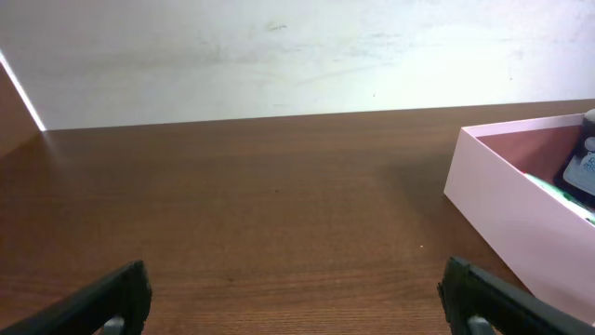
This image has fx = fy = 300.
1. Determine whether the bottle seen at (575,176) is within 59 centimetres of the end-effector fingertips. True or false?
true
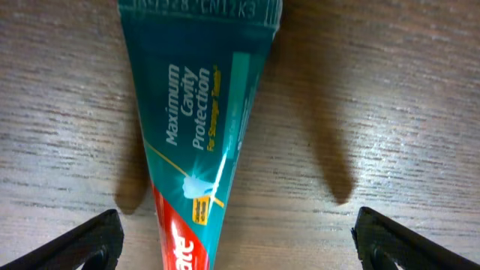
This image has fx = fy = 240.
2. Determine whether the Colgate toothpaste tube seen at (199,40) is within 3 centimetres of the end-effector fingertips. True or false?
false
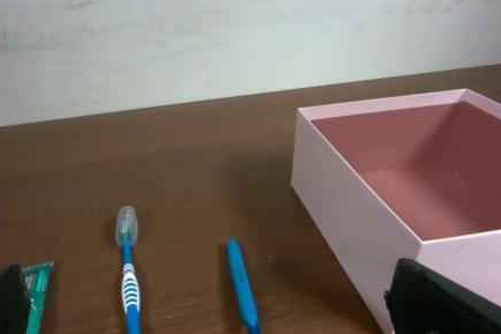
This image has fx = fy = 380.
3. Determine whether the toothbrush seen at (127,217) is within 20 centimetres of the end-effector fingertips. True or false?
false
